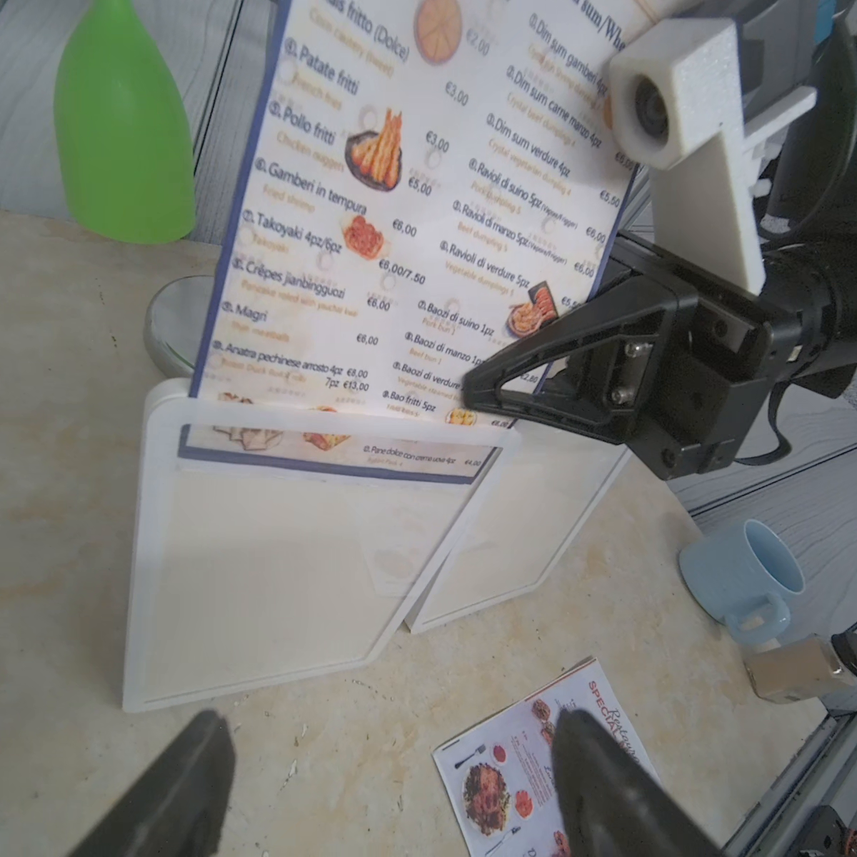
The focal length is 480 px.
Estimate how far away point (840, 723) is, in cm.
57.8
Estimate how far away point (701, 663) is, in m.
0.523
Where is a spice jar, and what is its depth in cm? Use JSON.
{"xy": [817, 665], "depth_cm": 48.9}
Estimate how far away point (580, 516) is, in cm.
40.8
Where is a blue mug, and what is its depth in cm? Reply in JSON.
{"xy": [741, 573], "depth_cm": 53.6}
